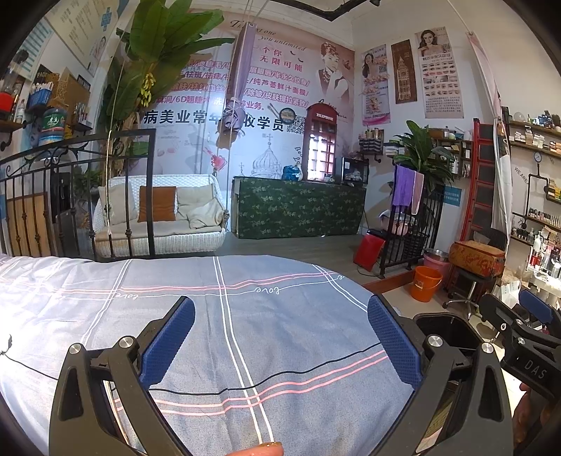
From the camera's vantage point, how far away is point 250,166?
271.5 centimetres

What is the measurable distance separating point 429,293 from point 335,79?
334.4 cm

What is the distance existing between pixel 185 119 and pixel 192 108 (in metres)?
0.158

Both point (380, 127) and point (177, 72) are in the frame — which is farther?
point (380, 127)

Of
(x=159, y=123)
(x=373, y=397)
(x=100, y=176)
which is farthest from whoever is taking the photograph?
(x=159, y=123)

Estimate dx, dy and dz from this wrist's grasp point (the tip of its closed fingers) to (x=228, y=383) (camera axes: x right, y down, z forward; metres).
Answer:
(-0.072, 0.165, 0.106)

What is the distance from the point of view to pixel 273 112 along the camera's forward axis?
2598 millimetres

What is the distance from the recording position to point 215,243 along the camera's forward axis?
4.978 feet

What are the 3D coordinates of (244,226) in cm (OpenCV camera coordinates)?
(-43.4, -11.3, 247.0)

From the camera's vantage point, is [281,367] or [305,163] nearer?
[281,367]

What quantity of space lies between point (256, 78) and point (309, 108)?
35.15 inches

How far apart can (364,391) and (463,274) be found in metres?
1.692

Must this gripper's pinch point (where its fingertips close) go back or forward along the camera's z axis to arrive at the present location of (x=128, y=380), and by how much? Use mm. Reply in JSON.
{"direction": "back", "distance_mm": 88}

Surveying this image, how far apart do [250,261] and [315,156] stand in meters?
2.648

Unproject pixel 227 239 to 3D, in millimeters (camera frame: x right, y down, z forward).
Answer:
(-633, 42, 2464)

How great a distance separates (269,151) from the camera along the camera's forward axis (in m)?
2.750

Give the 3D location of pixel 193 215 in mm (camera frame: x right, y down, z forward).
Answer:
(-721, -168, 1654)

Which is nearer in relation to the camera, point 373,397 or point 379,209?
point 373,397

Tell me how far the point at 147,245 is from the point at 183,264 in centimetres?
92.8

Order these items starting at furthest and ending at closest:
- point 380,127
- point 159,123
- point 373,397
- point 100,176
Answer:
1. point 380,127
2. point 159,123
3. point 100,176
4. point 373,397

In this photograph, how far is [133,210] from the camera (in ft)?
5.238

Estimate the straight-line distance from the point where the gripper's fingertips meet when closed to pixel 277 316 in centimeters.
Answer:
31.9

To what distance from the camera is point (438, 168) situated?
68.91 inches

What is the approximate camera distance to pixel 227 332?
353 mm

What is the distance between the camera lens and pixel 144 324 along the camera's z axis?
1.068 ft

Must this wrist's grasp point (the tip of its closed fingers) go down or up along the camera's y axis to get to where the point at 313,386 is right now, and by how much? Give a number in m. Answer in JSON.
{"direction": "down", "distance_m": 0.170}

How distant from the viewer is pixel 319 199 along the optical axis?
2.742 m
